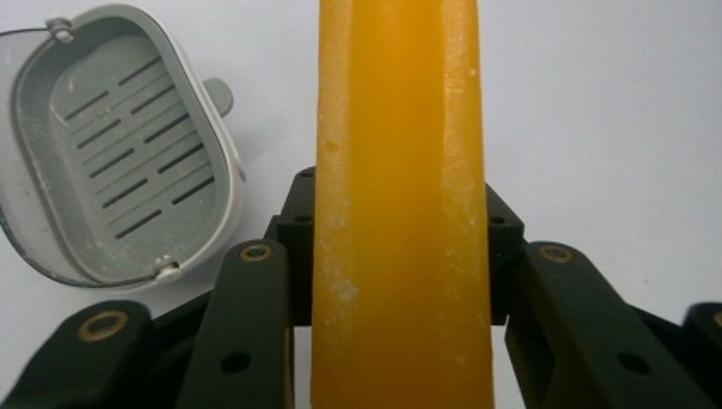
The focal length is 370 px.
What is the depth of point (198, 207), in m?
0.161
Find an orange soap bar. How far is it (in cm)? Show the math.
Location: (401, 205)
Edge pixels: (315, 204), (486, 204)
Size in the image = 486 - 315 = 171 px
Real size ≈ 3.4 cm
Depth = focal length · real size / size in the image = 370 · 3.4 / 171 = 7.4 cm
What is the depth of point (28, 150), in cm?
16.2
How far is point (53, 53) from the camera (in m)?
0.168
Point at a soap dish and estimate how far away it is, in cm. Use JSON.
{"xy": [111, 154], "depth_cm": 17.0}
